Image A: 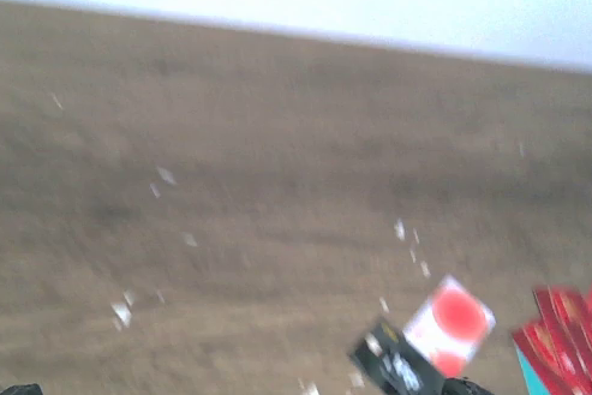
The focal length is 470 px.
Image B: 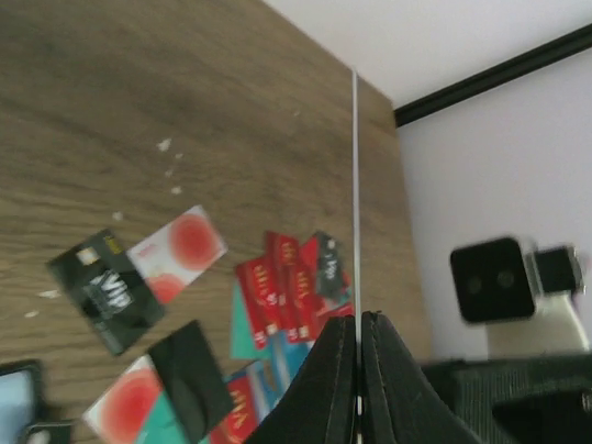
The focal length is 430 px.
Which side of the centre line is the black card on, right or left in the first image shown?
Right
